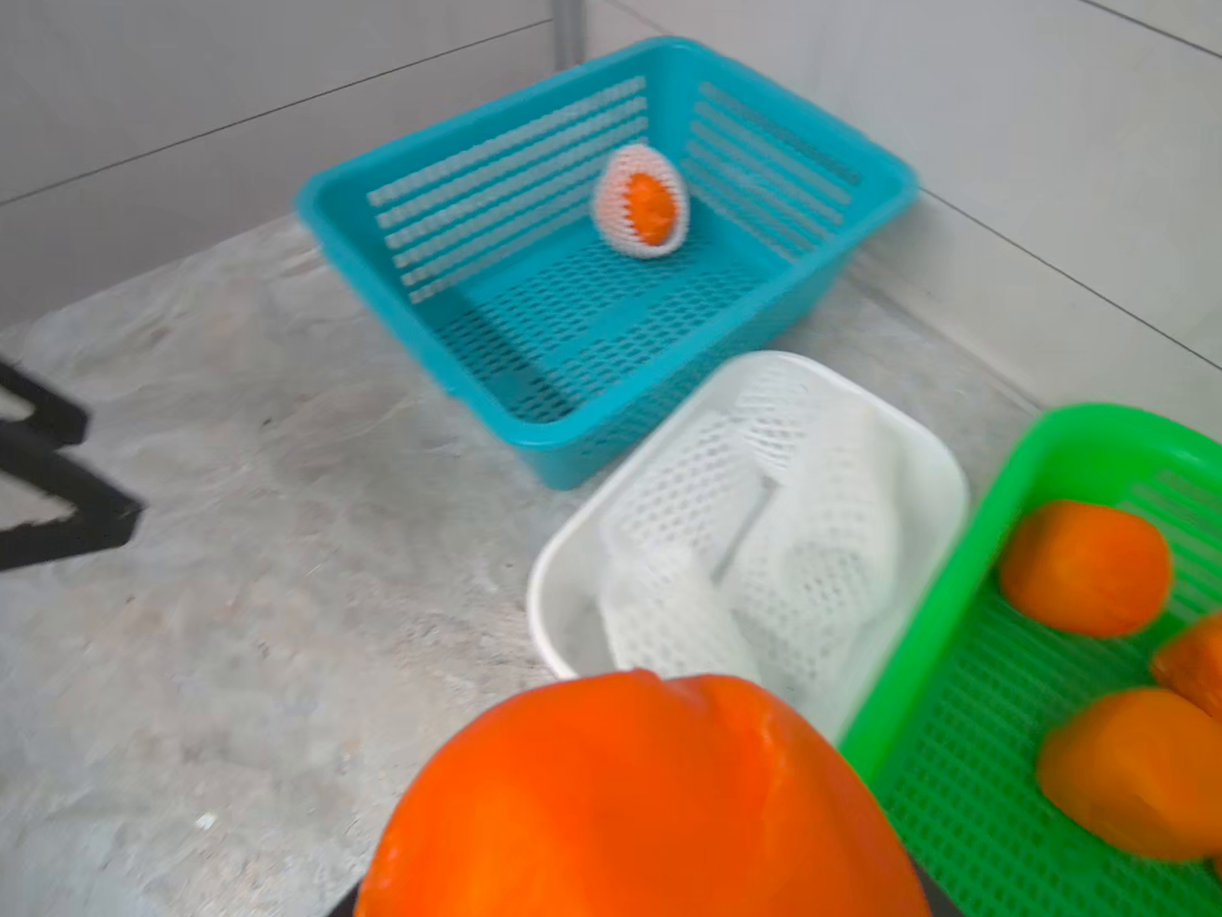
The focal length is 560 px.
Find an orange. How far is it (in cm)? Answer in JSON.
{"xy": [1143, 770], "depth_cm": 25.8}
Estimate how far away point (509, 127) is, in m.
0.42
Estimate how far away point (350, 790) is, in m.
0.30
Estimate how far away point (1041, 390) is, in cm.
45.7
